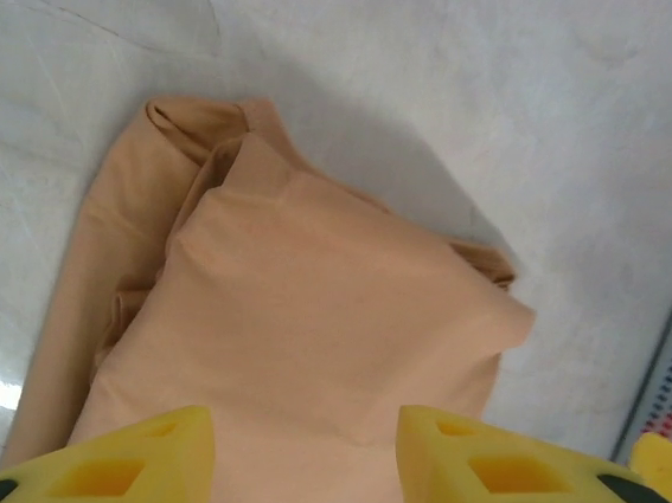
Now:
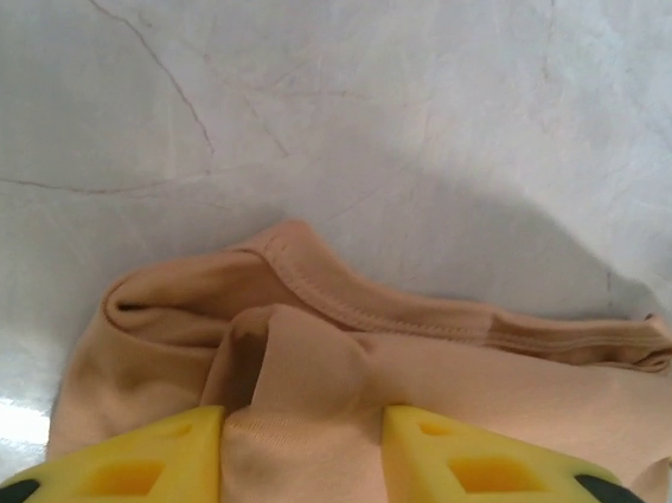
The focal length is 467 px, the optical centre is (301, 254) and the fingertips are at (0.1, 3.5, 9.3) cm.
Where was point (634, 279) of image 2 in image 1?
[491, 223]
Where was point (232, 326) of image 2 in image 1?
[215, 150]
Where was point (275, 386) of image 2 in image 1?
[241, 174]
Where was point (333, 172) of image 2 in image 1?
[292, 78]
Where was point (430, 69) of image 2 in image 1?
[362, 28]
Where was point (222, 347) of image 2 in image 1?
[206, 164]
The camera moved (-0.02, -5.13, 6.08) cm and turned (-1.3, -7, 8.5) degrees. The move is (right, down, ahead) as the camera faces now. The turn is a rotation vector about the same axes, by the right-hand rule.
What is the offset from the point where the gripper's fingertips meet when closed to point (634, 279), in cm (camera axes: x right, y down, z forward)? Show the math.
Same point in image 1: (491, 223)
Lens distortion: small
Corrected for the turn = (491, 223) rotated by (1.3, 7, -8.5) degrees = (554, 176)
Parallax in y = 176 - 279 = -103 px
Pixels from centre = 176 - 254 = -78 px
Depth = (focal length * move down - pixels from centre * move ahead) / parallax = (467 * (-5.13) - (-78) * 6.08) / (-103) = (-2395.71 - (-474.24)) / (-103) = -1921.47 / (-103) = 18.7 cm
Right of the camera ~ 13.5 cm
Down from the camera ~ 1.0 cm
From the fingertips = (right, down, depth) - fingertips = (13.5, 1.0, 18.7) - (0.1, 3.5, 9.3) = (13.4, -2.5, 9.4) cm
Would closing now pinch that exact spot? no
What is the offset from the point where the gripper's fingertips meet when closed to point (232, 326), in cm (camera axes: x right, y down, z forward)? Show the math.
Same point in image 1: (215, 150)
Lens distortion: small
Corrected for the turn = (215, 150) rotated by (1.3, 7, -8.5) degrees = (258, 150)
Parallax in y = 150 - 326 = -176 px
Pixels from centre = 150 - 254 = -104 px
Depth = (focal length * move down - pixels from centre * move ahead) / parallax = (467 * (-5.13) - (-104) * 6.08) / (-176) = (-2395.71 - (-632.32)) / (-176) = -1763.39 / (-176) = 10.0 cm
Right of the camera = (x - centre x) * depth / focal length = (232 - 301) * 10.0 / 467 = -1.5 cm
Down from the camera = (y - centre y) * depth / focal length = (326 - 254) * 10.0 / 467 = 1.5 cm
From the fingertips = (right, down, depth) - fingertips = (-1.5, 1.5, 10.0) - (0.1, 3.5, 9.3) = (-1.6, -2.0, 0.7) cm
Would closing now pinch that exact spot? no
